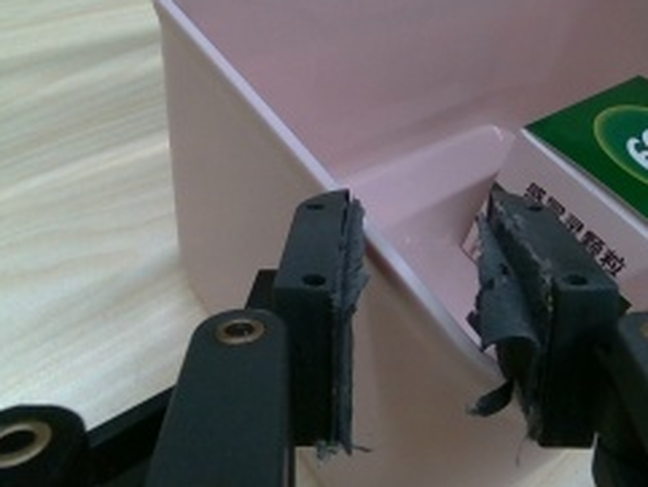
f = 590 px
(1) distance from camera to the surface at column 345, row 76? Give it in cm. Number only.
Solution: 23.4
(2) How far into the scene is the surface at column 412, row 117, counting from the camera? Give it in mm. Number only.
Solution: 280
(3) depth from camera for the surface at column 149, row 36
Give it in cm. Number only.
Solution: 34.5
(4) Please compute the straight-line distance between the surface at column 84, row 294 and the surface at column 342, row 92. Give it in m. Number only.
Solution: 0.129
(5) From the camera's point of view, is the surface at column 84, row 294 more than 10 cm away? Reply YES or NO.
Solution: YES
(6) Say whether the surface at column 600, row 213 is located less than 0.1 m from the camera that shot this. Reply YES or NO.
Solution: NO
